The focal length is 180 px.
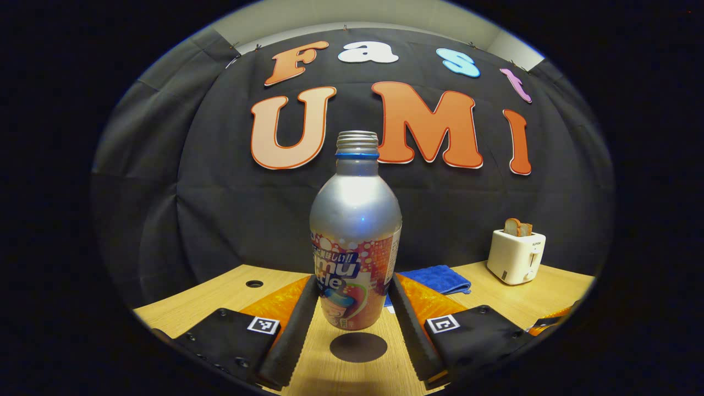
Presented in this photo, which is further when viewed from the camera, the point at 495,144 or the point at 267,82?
the point at 267,82

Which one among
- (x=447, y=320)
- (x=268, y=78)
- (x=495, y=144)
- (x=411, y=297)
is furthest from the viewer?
(x=268, y=78)

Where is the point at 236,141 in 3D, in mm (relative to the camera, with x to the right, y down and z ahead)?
(-395, -236, 483)

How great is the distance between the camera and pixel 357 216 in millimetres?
90

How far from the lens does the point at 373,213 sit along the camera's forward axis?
0.092 metres

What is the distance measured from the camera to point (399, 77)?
0.441m

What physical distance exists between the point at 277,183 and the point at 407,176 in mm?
361

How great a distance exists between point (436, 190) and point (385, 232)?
1.405 ft

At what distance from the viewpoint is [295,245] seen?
0.486 m

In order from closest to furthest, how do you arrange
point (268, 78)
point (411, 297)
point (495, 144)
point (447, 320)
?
1. point (447, 320)
2. point (411, 297)
3. point (495, 144)
4. point (268, 78)

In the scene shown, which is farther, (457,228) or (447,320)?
(457,228)

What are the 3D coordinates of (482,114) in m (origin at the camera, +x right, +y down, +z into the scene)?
(0.442, -0.334, 0.394)

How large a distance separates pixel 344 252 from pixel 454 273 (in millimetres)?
484

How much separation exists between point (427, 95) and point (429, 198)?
0.379 meters

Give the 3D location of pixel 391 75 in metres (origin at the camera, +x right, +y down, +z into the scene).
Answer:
(0.140, -0.493, 0.446)

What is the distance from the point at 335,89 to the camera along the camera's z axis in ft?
1.493

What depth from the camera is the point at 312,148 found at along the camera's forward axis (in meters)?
0.456

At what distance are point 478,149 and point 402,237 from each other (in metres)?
0.392

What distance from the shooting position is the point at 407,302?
0.089 metres

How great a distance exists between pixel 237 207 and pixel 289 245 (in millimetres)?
219

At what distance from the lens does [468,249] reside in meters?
0.475

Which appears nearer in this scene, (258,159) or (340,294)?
(340,294)

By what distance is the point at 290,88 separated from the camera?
484mm
